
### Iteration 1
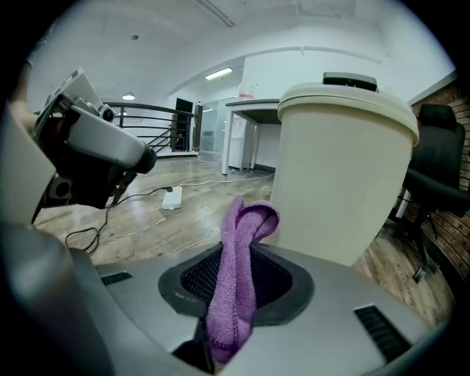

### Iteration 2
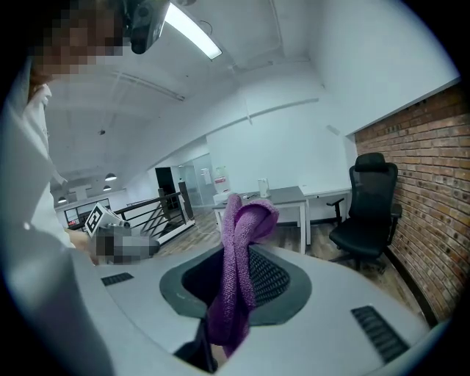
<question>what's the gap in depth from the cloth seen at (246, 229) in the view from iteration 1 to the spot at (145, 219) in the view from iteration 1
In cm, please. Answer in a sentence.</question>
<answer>The offset in depth of the spot at (145, 219) in the view from iteration 1 relative to the cloth seen at (246, 229) in the view from iteration 1 is 28 centimeters.</answer>
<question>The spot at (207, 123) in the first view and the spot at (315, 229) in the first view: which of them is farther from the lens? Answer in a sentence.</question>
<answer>Of the spot at (207, 123) in the first view and the spot at (315, 229) in the first view, the more distant from the viewpoint is the spot at (207, 123) in the first view.</answer>
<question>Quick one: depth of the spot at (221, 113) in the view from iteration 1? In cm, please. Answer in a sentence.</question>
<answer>The estimated depth of the spot at (221, 113) in the view from iteration 1 from the camera is 386 centimeters.</answer>
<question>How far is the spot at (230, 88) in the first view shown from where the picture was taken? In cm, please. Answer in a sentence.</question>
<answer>Along the camera's viewing axis, the spot at (230, 88) in the first view shown is 330 centimeters out.</answer>
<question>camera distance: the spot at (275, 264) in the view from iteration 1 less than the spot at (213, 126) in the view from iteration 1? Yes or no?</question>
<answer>Yes</answer>
